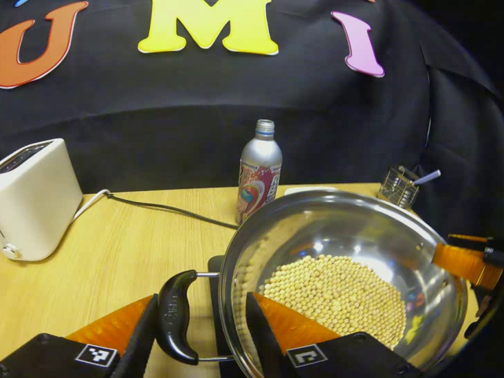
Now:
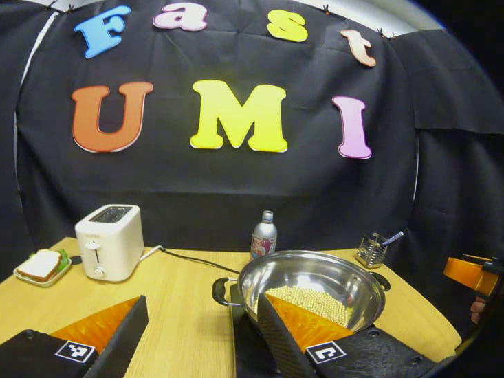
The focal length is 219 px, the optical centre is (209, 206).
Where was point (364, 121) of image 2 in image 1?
[372, 41]
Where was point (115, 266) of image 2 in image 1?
[26, 238]
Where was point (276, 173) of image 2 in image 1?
[264, 80]
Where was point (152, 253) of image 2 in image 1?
[92, 204]
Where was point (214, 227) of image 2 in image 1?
[182, 157]
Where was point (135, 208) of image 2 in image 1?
[55, 143]
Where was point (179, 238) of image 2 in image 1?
[132, 174]
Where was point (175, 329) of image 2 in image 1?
hidden
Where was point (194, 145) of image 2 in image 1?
[144, 50]
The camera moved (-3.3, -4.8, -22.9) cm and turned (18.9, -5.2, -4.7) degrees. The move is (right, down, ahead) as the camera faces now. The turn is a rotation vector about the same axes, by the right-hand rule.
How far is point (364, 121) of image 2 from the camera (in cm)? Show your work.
In image 1: (372, 41)
Lens distortion: too large to triangulate
Depth by eye: about 70.3 cm
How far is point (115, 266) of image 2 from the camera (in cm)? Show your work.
In image 1: (26, 238)
Lens distortion: too large to triangulate
Depth by eye: about 46.2 cm
